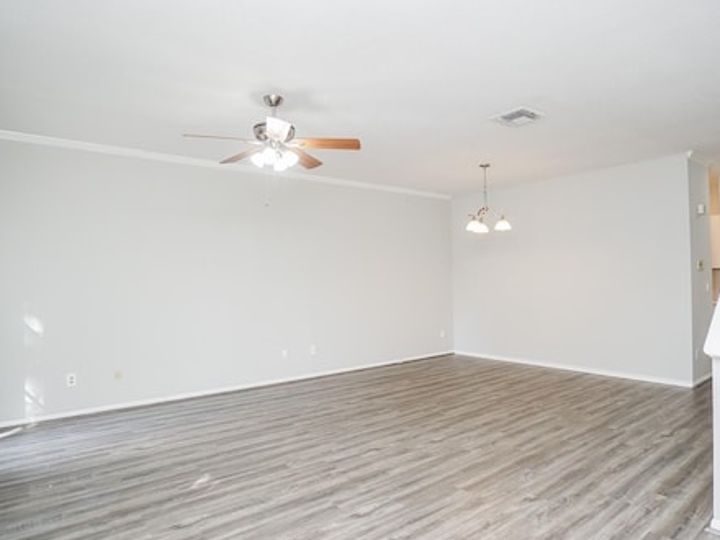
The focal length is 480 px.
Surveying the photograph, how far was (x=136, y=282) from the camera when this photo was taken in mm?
5540

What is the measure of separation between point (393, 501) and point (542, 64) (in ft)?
9.93

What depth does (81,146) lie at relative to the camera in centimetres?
528

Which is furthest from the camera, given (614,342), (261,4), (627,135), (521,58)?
(614,342)

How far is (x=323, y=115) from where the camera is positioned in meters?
4.20

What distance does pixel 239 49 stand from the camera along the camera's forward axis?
3073mm

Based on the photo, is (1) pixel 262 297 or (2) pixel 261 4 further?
(1) pixel 262 297

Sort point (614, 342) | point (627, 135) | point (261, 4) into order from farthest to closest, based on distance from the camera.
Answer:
point (614, 342), point (627, 135), point (261, 4)

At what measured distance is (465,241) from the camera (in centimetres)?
813

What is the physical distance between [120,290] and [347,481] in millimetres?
3516

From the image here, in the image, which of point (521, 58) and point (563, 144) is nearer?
point (521, 58)

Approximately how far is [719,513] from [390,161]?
4608mm

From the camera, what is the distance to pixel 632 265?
5.88 m

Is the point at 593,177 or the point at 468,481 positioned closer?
the point at 468,481

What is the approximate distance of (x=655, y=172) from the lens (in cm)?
565

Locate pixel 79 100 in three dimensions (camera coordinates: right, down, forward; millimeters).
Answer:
(-2182, -1327, 4017)

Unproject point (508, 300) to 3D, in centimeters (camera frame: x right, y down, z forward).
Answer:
(237, 48, 740)

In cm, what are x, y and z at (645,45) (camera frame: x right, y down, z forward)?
(179, -141, 287)

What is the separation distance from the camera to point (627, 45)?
9.43 ft

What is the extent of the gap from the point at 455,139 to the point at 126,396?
14.7 ft

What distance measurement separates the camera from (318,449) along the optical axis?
13.0 ft

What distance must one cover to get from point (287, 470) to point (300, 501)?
530mm

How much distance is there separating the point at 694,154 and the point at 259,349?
5.84 m
